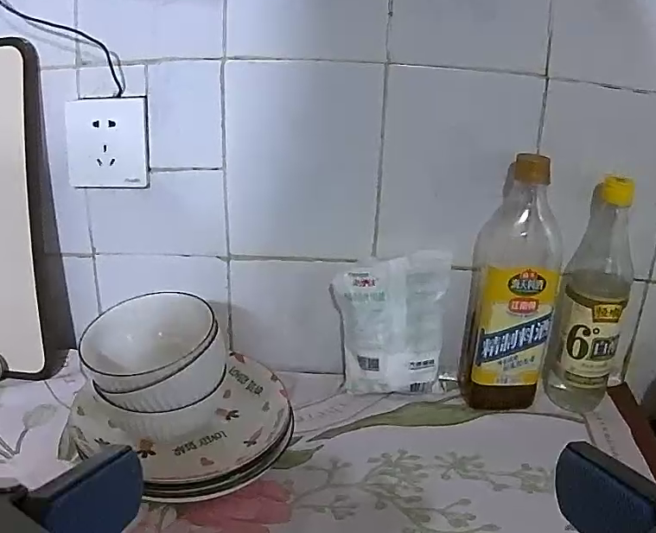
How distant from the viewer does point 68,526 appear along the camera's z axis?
9.7 cm

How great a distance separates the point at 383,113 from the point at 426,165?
65 mm

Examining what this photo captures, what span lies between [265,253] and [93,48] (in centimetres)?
26.9

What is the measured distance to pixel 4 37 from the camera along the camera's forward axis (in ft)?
1.84

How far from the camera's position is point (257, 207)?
24.75 inches

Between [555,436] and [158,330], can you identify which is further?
[555,436]

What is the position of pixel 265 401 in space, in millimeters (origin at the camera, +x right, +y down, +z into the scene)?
(-58, 124, 583)

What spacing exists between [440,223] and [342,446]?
234mm

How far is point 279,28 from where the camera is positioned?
0.56m

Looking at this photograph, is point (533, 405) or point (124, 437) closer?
point (124, 437)

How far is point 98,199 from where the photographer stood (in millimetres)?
632

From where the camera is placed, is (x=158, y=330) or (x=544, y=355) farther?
(x=544, y=355)

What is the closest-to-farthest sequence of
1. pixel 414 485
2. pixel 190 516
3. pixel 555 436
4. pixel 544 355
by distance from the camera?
pixel 190 516 < pixel 414 485 < pixel 555 436 < pixel 544 355

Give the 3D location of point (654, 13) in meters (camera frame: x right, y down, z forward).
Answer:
(0.307, -0.246, 0.523)

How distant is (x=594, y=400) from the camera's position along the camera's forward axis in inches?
24.64

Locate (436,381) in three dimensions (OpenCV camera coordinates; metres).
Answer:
(0.113, 0.119, 0.657)

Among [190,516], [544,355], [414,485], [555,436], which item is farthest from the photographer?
[544,355]

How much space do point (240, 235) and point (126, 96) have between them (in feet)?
0.59

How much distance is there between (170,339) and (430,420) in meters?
0.27

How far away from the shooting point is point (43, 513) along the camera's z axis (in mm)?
91

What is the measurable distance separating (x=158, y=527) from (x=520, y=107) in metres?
0.49

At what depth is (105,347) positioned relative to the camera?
1.694ft

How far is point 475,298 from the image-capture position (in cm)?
61.9
